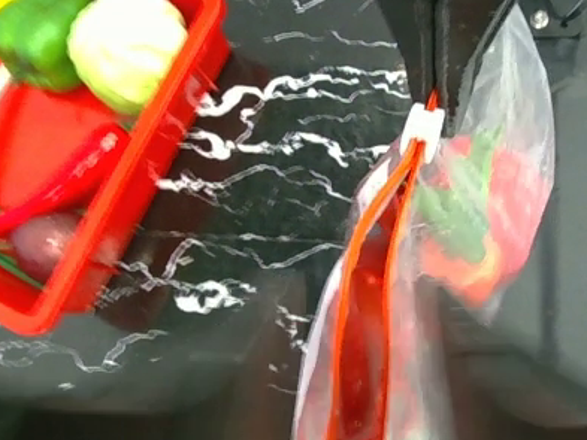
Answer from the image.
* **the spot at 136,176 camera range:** 46.7 cm
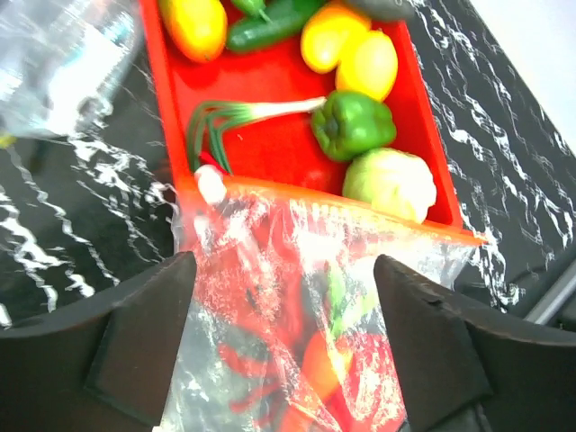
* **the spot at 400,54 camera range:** 41.5 cm
